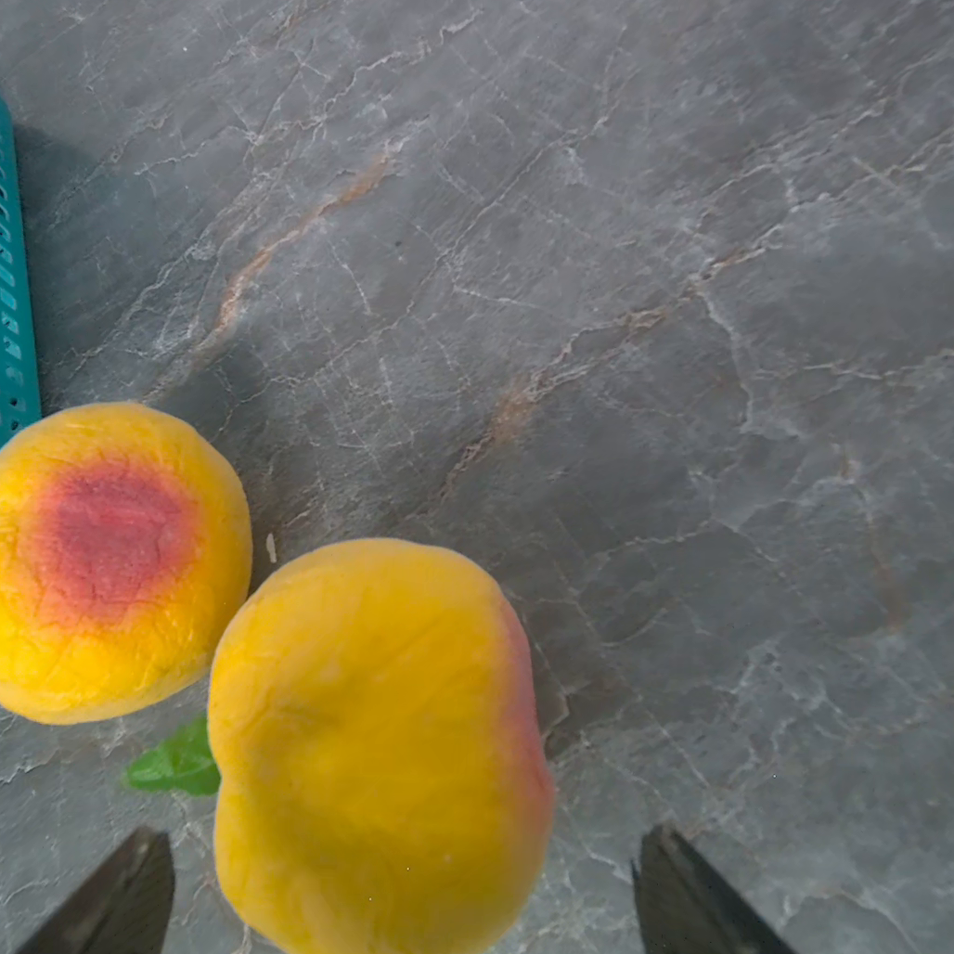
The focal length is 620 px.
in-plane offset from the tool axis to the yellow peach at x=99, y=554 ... left: 0.071 m; up: 0.003 m
